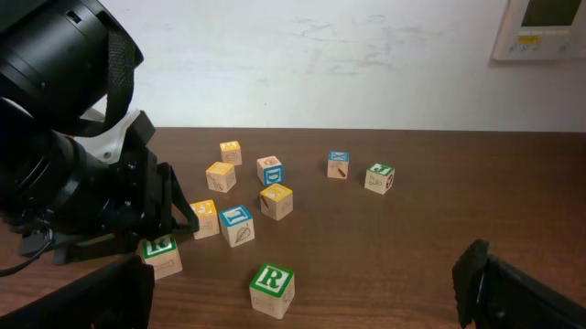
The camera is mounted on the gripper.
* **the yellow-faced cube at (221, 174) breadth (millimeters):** 41
